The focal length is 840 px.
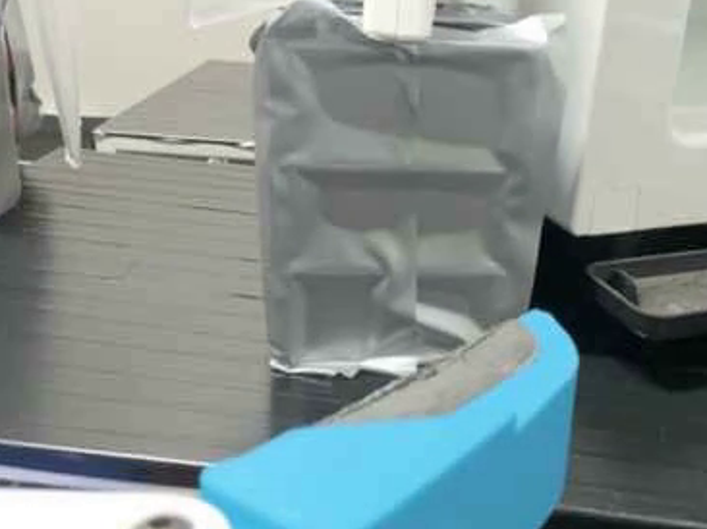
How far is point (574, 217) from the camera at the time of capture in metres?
0.285

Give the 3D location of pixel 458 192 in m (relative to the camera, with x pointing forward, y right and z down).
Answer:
(0.264, 0.033, -0.023)

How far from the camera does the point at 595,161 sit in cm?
27.8

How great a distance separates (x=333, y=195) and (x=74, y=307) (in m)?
0.121

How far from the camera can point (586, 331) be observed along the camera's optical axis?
307 mm

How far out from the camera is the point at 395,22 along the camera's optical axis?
0.782 ft

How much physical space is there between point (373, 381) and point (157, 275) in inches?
4.60

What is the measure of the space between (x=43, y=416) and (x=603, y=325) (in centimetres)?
19.3

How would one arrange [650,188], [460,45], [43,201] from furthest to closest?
[43,201]
[650,188]
[460,45]

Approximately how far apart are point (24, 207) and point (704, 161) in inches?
12.05

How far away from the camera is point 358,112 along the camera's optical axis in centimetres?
25.3

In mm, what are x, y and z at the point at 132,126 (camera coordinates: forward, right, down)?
(552, -140, -89)

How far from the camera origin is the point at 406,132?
0.839 feet

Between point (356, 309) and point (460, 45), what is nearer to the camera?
point (460, 45)

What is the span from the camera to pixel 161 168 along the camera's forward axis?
470mm

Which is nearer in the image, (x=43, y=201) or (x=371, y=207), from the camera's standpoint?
(x=371, y=207)

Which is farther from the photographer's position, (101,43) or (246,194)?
(101,43)

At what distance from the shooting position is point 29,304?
329mm

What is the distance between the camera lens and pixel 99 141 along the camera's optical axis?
1.752ft

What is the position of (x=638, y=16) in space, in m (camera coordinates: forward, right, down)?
(0.261, 0.091, -0.080)

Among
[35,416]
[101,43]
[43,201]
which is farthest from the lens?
[101,43]

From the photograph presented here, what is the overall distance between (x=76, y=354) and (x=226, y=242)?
102 millimetres

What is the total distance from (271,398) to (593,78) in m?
0.146
